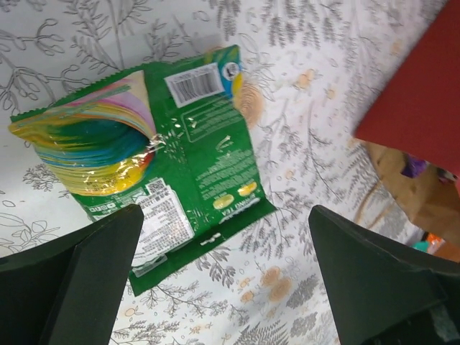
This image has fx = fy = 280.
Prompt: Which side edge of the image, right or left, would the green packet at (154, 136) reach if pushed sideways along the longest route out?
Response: Right

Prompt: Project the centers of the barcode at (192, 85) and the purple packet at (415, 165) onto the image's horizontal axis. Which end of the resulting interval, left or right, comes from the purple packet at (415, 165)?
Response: Right

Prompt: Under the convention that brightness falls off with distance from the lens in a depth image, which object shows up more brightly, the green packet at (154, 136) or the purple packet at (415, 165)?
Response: The green packet

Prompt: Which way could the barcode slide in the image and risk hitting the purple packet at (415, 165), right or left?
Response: Right

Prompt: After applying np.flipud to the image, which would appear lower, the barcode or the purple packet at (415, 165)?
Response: The barcode

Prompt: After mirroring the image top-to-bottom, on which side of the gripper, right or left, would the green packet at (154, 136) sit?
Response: Left

